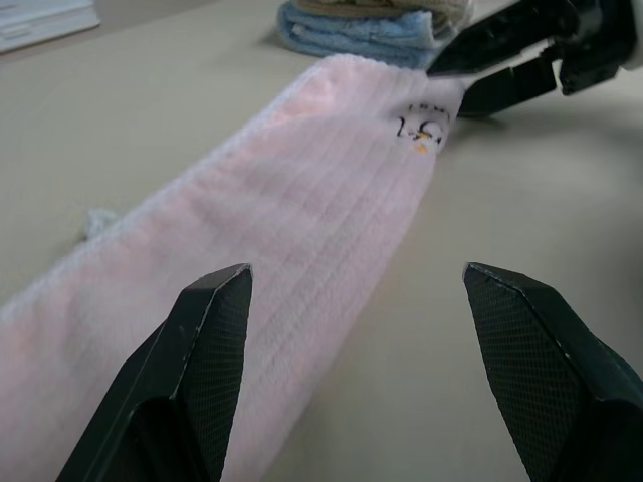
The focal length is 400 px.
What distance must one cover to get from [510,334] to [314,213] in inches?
5.04

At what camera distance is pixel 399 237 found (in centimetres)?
19.1

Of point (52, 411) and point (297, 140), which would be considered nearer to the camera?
point (52, 411)

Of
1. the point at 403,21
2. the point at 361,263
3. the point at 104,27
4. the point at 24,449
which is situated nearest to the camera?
the point at 24,449

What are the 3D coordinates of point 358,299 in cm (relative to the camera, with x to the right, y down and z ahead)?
(1.5, 2.4, 16.4)

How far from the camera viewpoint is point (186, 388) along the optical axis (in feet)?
0.20

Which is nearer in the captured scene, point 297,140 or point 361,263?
point 361,263

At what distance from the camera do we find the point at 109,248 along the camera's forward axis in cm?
18.3

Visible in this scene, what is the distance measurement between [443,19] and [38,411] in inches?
14.97

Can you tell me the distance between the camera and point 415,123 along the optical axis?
0.26 metres

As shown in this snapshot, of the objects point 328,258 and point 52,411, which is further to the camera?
point 328,258

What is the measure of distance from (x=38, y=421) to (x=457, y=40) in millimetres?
279

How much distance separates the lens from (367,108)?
0.913 feet

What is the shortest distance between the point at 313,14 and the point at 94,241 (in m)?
0.30

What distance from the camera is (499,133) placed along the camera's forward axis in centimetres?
26.4

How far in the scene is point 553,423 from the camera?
65mm

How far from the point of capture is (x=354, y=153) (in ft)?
0.78

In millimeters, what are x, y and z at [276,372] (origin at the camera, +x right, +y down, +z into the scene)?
(-16, 46, 141)

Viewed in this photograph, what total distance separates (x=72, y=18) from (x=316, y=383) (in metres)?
0.50

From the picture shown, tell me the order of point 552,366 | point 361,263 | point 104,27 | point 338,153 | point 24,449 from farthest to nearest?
1. point 104,27
2. point 338,153
3. point 361,263
4. point 24,449
5. point 552,366

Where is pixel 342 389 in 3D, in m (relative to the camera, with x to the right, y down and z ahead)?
(0.007, 0.051, 0.138)

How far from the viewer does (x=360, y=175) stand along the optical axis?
22.1 centimetres

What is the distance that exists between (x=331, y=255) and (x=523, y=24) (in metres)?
0.17
